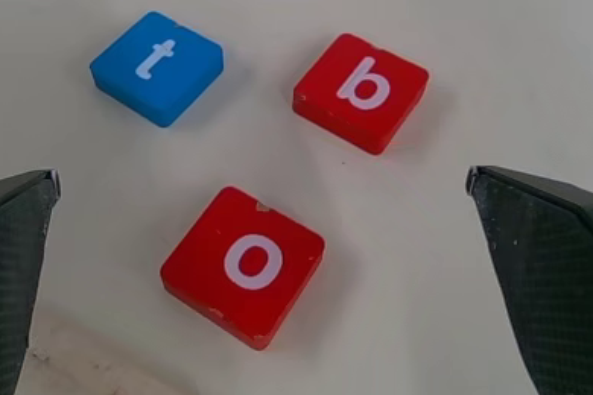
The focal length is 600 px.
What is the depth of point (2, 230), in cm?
8.0
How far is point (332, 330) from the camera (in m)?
0.154
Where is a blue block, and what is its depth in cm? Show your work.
Position in the image: (158, 66)
Edges: (122, 102), (193, 31)
Apparent size = √((193 - 122)² + (102 - 31)²) = 100 px
Actual size ≈ 3.3 cm
Distance = focal length · actual size / apparent size = 600 · 3.3 / 100 = 19.8 cm
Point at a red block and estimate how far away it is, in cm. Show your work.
Position in the image: (242, 266)
Edges: (190, 230), (297, 298)
Apparent size = √((297 - 190)² + (298 - 230)²) = 127 px
Actual size ≈ 3.2 cm
Distance = focal length · actual size / apparent size = 600 · 3.2 / 127 = 15.1 cm
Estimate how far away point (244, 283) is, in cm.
14.5
